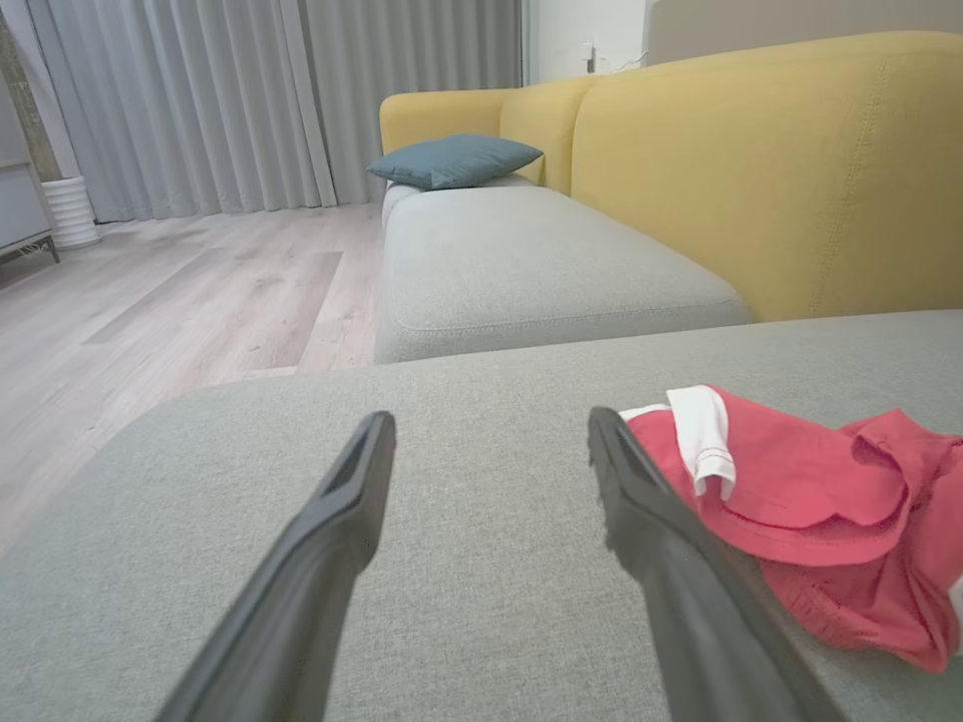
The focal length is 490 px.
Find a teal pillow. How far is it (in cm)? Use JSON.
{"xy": [452, 159], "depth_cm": 166.1}
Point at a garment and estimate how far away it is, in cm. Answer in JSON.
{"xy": [850, 501], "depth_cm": 22.5}
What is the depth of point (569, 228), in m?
1.020
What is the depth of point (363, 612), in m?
0.245
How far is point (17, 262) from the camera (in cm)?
249.0
